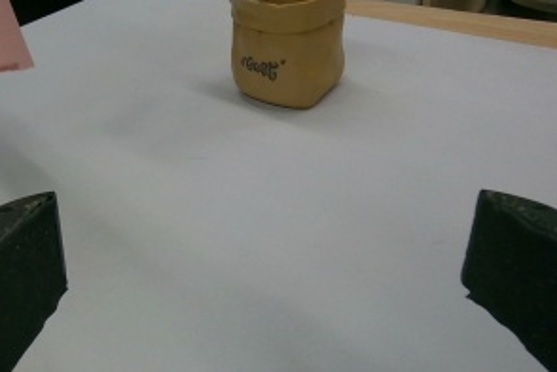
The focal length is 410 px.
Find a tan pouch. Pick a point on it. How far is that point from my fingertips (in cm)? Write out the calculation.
Where the fingertips would meet: pixel (257, 202), depth ≈ 11.2 cm
Tan pouch: pixel (288, 59), depth ≈ 27.6 cm
Forward = object depth − fingertip depth = 27.6 − 11.2 = 16.4 cm
Right of the fingertips ≈ 3.4 cm
Down from the fingertips ≈ -8.6 cm
Distance = √(forward² + right² + down²) = √(16.4² + 3.4² + (-8.6)²) = 18.8 cm
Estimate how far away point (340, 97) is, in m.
0.304
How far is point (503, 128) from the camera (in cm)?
24.8
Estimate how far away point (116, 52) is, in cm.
44.3
